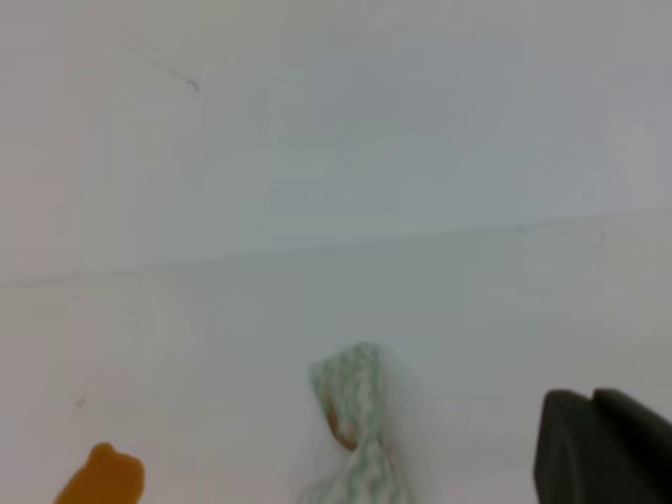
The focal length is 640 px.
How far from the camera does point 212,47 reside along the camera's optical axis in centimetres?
58.0

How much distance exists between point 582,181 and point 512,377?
9.64 inches

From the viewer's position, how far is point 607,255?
622mm

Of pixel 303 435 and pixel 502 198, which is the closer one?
pixel 303 435

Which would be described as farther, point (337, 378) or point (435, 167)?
point (435, 167)

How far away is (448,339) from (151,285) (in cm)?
33.3

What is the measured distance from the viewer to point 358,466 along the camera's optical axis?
430 mm

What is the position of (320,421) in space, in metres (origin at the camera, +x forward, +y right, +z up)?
(0.522, -0.003, -0.123)

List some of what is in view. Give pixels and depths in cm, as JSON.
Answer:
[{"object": "rag", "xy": [358, 440], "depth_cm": 45.1}, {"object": "stains", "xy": [103, 480], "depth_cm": 50.6}]

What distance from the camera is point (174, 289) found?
68.9cm

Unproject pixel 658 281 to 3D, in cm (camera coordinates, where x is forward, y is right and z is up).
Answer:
(58.1, 30.1, -1.0)

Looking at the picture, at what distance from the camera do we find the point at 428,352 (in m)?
0.559

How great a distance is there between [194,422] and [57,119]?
0.336 meters

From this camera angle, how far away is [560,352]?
53.5 cm

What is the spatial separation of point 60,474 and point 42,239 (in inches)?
12.37

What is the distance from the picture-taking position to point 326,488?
43.2cm

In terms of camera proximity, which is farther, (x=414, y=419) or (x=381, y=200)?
(x=381, y=200)

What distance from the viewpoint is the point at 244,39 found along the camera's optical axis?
0.573 meters
